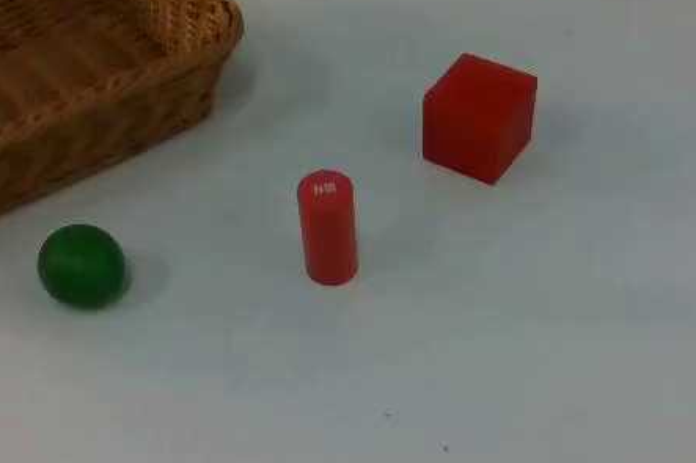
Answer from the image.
Let me check the distance from the red cylinder at (322, 192) to the green ball at (82, 262). Answer in a sentence.
Answer:
The direct distance between the red cylinder at (322, 192) and the green ball at (82, 262) works out to 5.1 inches.
What distance is the basket from the camera at? Answer in a sentence.
Answer:
The range from the camera to the basket is 25.8 inches.
Work out how far the green ball is from the camera's viewpoint. Answer in a sentence.
Answer:
The image puts the green ball at a depth of 19.4 inches.
Set the gripper width for the red cylinder: how wide is it? Tell me briefly.
Answer:
The breadth of the red cylinder is about 1.1 inches.
Tell me the width of the green ball in the real world. Answer in a sentence.
Answer:
Side to side, the width of the green ball is about 1.7 inches.
